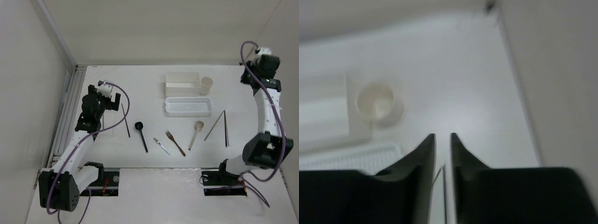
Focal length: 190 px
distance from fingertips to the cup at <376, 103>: 12.4 in.
